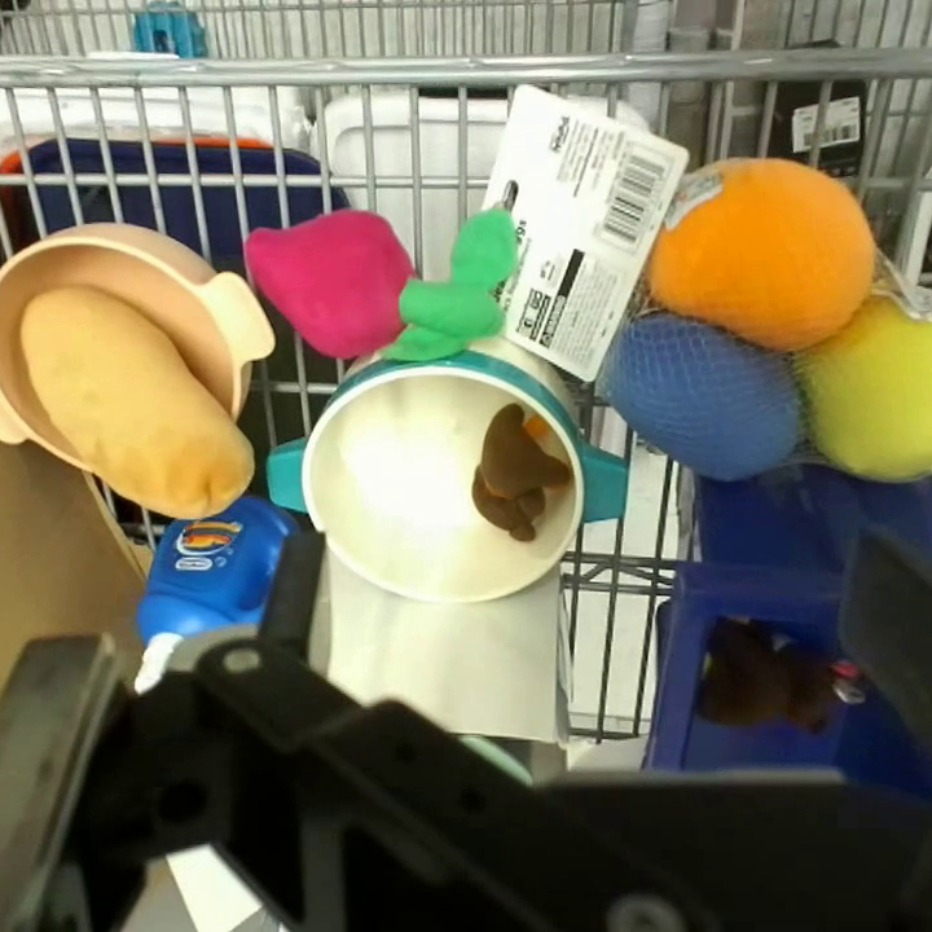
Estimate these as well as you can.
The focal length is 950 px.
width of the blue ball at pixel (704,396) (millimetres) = 56
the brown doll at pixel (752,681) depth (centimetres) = 47.7
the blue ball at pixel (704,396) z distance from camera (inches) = 14.5
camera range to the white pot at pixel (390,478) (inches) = 18.5
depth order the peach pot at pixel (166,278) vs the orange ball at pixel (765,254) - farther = peach pot
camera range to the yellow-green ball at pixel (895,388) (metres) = 0.367
